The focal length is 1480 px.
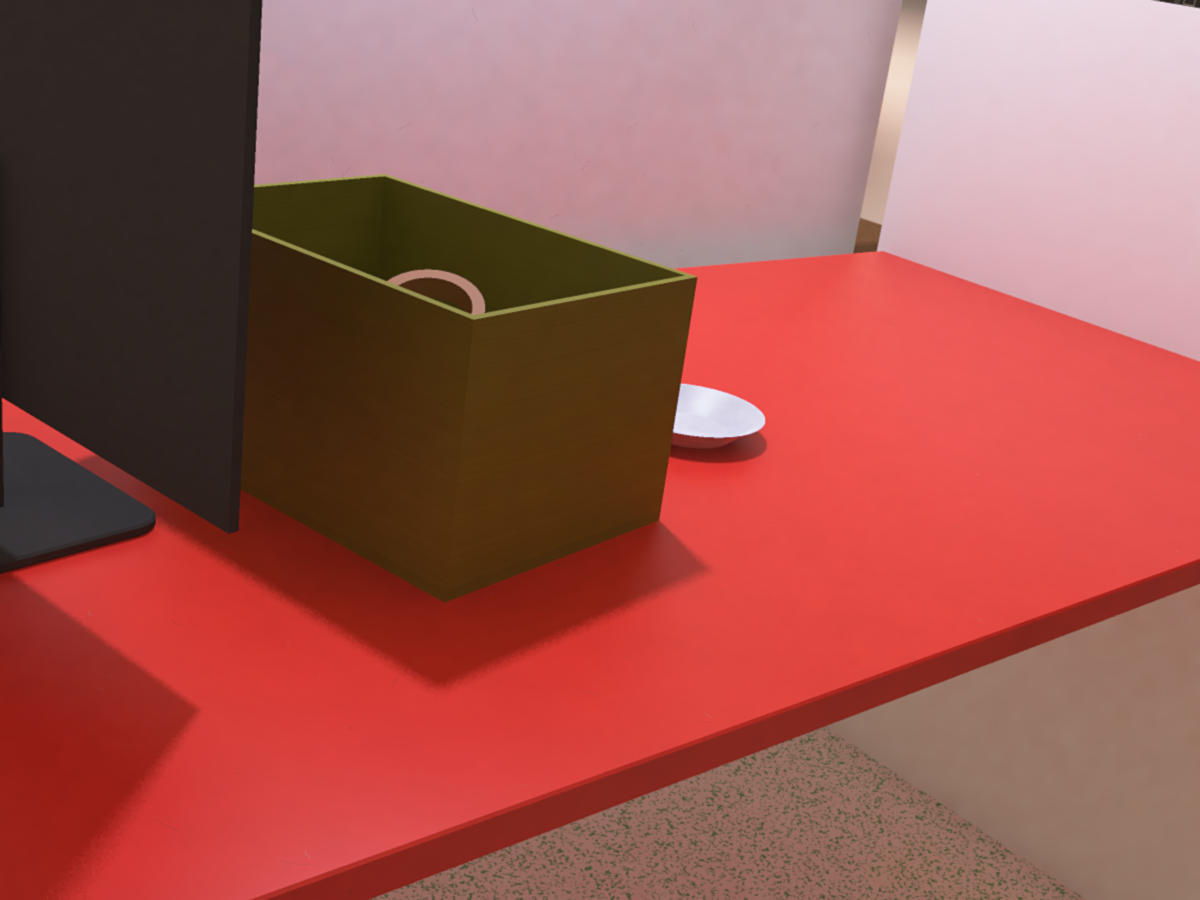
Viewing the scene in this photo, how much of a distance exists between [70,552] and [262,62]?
31.67 inches

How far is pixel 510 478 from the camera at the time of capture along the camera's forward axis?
3.649 ft

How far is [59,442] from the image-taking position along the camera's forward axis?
4.207 ft

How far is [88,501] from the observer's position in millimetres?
1159

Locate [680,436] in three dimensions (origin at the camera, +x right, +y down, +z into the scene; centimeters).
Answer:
(7.8, -1.3, 144.1)

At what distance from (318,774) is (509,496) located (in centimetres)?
30.2

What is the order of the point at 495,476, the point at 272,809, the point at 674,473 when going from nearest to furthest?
the point at 272,809, the point at 495,476, the point at 674,473

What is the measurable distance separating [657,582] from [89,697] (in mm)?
447

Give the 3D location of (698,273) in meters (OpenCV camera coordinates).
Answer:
(0.142, -0.254, 2.131)

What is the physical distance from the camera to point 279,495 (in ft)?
3.960

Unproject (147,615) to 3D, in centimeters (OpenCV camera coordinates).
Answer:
(-31.3, 11.5, 102.7)

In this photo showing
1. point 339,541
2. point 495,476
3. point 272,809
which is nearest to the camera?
point 272,809

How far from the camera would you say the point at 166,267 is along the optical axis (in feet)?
3.048

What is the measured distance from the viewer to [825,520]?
1.342m

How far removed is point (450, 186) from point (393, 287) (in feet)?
2.933

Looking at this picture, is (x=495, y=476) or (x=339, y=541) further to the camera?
(x=339, y=541)

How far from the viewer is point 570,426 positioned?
3.768 feet

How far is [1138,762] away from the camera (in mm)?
2197

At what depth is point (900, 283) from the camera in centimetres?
223.5

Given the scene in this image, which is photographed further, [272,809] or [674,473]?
[674,473]

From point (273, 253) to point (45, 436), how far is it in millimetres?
304

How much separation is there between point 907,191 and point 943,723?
879 millimetres

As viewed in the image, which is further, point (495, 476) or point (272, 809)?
point (495, 476)
